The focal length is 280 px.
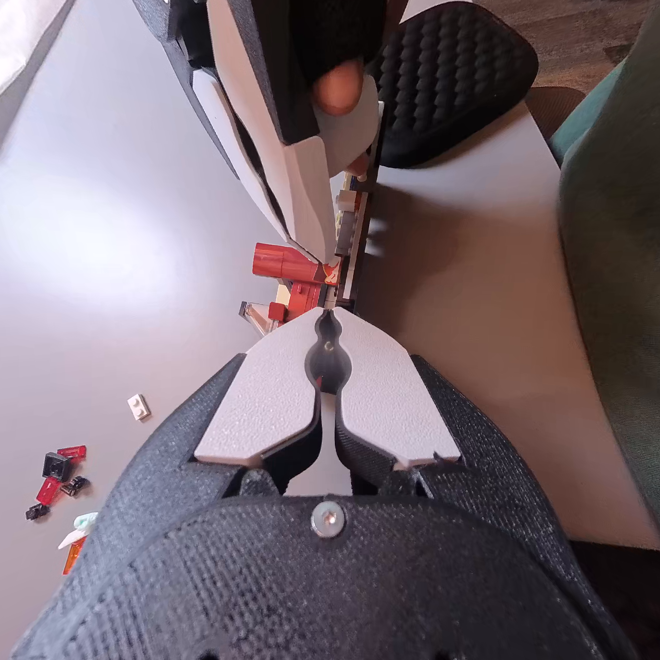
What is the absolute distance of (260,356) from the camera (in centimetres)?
9.5

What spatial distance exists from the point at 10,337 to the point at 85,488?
131mm

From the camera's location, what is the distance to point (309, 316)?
0.117 m

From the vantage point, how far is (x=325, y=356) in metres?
0.135

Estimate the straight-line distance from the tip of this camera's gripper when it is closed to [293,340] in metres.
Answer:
0.045

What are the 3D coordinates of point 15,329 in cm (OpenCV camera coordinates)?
(-24.0, -0.1, 21.2)

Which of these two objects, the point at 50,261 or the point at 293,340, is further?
the point at 50,261

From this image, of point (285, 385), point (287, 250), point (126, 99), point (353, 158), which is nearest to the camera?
point (285, 385)

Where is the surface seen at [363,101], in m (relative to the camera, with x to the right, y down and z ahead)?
(0.013, -0.092, 0.112)

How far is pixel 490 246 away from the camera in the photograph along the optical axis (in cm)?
21.7

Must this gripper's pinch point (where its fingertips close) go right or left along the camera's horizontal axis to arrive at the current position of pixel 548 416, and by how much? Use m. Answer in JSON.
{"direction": "right", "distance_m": 0.146}

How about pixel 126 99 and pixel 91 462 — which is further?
pixel 126 99

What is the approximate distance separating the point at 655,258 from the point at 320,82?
198 millimetres

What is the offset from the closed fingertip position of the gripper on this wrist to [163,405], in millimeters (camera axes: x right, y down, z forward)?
(-116, 62, 50)

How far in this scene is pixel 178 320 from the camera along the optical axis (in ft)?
0.690

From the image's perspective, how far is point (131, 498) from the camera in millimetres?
56

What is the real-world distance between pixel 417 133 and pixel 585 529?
0.971ft

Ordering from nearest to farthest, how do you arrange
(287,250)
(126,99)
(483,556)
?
1. (483,556)
2. (287,250)
3. (126,99)

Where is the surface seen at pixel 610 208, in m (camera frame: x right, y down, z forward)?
(0.178, -0.077, 0.176)

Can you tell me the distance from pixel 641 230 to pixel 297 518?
23.4cm

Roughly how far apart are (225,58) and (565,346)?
247mm

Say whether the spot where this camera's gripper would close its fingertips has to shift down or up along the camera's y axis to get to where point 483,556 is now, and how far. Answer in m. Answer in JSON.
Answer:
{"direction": "down", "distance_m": 0.046}

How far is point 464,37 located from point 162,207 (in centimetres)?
30.5

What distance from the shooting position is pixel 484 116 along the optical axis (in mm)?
237

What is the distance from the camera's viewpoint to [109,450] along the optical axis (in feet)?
0.616

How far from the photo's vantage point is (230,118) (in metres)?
0.111

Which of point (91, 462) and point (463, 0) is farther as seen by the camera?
point (463, 0)
